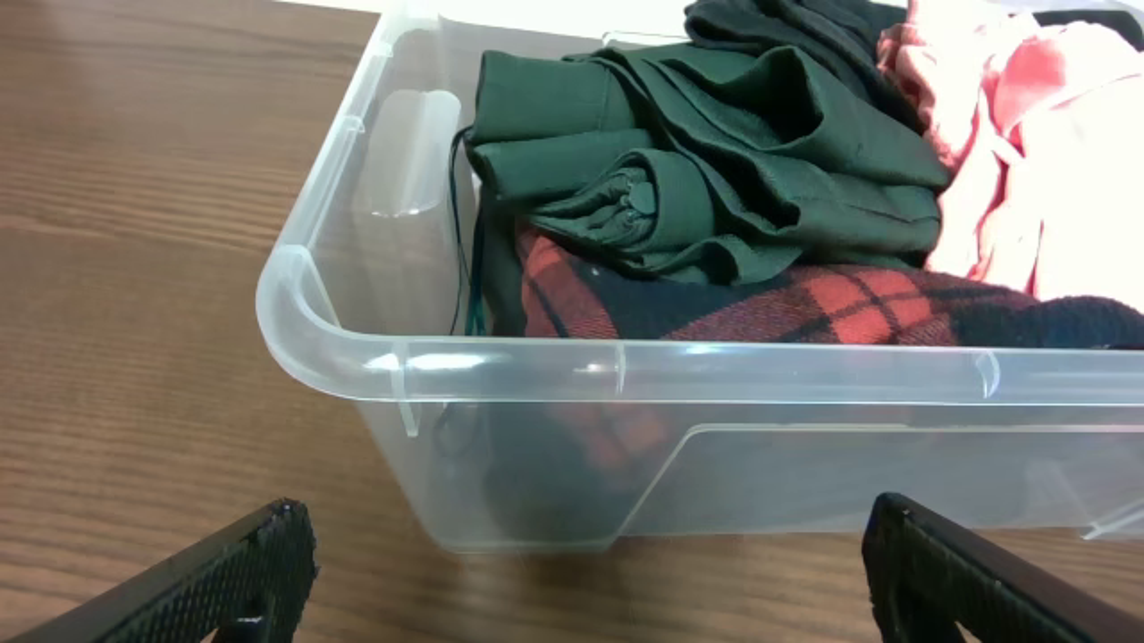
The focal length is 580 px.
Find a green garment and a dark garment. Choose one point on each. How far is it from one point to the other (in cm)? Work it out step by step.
Green garment: pixel (773, 172), depth ≈ 15.6 cm
Dark garment: pixel (824, 304), depth ≈ 15.0 cm
Difference in the image plane ≈ 3.8 cm
Depth difference = 15.6 - 15.0 = 0.6 cm
Straight-line distance = sqrt(difference in the image plane^2 + depth difference^2) = sqrt(3.8^2 + 0.6^2) = 3.8 cm
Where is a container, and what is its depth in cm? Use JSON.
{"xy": [565, 445], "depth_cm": 15.6}
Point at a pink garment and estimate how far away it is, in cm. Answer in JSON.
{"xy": [1023, 90], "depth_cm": 18.3}
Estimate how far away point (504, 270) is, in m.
0.220
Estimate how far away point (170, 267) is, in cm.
30.3
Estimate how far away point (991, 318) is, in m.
0.141
